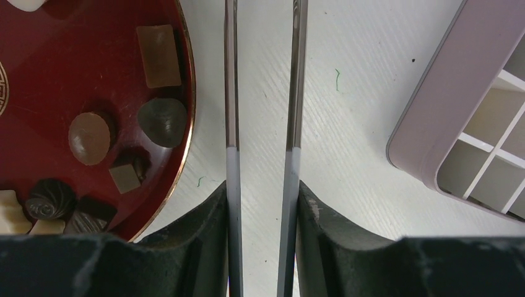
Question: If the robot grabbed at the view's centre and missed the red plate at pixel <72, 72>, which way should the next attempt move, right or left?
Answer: Left

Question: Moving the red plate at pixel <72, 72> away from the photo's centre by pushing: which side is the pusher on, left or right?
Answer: Right

